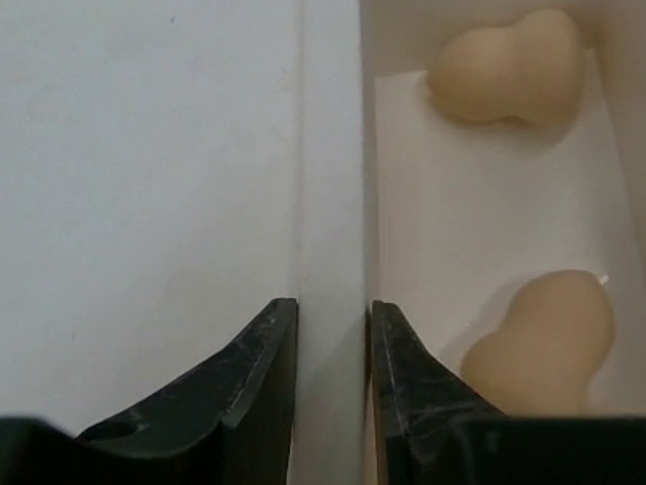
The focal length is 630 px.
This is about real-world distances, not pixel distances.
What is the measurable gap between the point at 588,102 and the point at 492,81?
0.144ft

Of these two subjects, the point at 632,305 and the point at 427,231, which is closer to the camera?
the point at 632,305

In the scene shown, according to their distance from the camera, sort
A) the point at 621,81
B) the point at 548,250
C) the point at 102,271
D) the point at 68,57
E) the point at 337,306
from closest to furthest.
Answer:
the point at 337,306
the point at 102,271
the point at 68,57
the point at 621,81
the point at 548,250

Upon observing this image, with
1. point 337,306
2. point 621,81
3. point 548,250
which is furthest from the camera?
point 548,250

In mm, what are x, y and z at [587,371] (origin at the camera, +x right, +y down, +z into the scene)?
(83, 41, 194)

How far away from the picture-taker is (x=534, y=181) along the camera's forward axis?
24.6cm

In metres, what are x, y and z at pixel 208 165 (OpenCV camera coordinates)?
(-0.032, -0.021, 0.178)

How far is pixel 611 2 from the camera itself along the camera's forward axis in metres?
0.212

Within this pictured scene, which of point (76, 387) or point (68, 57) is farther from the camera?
point (68, 57)

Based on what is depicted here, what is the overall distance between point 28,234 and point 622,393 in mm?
193

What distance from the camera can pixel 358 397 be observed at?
0.138m

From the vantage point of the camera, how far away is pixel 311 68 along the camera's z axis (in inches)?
6.72

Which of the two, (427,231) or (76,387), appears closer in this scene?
(76,387)

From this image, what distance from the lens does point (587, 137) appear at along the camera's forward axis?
243 mm

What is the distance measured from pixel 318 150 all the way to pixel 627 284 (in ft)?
0.443

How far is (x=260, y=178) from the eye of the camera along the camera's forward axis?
0.571ft

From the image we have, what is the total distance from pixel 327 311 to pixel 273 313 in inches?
0.66

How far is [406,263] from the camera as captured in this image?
245mm

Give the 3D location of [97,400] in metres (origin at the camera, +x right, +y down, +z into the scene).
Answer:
(-0.056, 0.040, 0.161)

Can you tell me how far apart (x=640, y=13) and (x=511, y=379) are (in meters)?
0.119

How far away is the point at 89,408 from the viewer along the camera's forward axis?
0.161m

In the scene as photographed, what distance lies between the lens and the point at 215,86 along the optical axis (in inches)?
7.31
